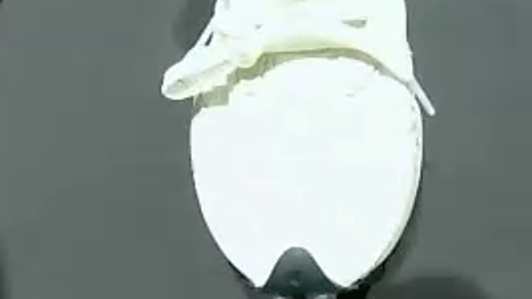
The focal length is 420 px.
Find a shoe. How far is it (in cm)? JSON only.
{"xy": [297, 78], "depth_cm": 15.2}
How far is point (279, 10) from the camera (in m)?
0.150
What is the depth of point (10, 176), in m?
0.261
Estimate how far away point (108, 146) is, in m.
0.259
